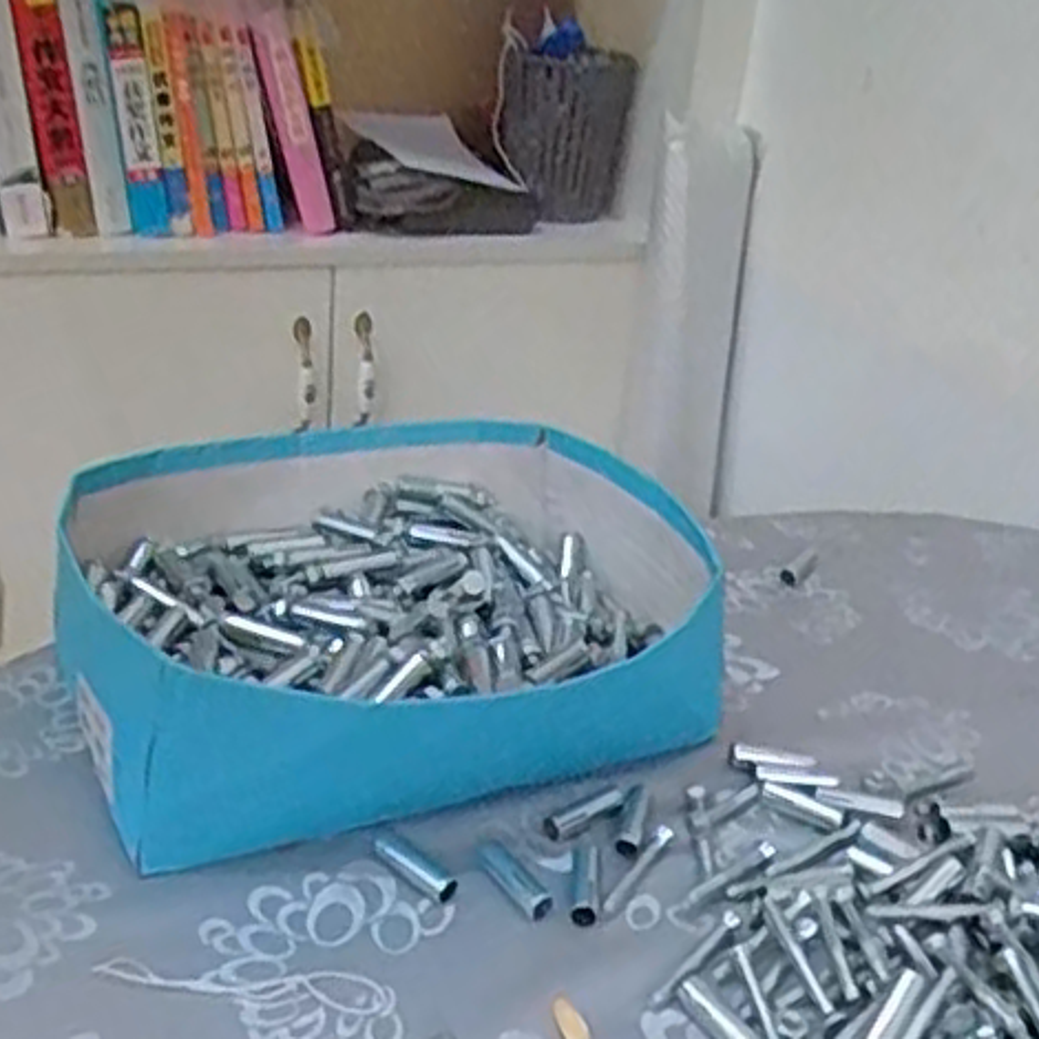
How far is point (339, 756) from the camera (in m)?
0.586
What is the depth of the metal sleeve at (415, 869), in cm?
52.2
